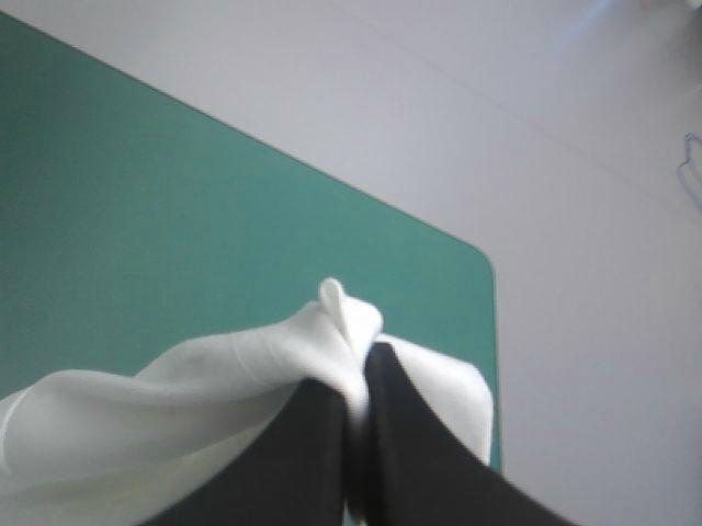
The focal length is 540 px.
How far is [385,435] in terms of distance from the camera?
8.2 centimetres

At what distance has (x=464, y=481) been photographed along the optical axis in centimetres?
6.9

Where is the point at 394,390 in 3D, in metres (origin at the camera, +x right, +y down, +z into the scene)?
(0.008, 0.027, 0.094)

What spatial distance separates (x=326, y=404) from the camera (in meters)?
0.09

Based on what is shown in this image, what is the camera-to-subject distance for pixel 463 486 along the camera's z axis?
0.222ft

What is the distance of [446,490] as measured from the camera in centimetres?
6.7

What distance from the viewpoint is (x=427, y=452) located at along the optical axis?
0.08 metres

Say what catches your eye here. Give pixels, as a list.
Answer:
- T-shirt (346, 318)

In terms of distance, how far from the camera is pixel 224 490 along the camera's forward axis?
66mm

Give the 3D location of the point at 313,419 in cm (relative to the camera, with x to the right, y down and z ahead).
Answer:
(-0.6, 2.9, 8.5)

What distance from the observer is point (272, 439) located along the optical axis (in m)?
0.08
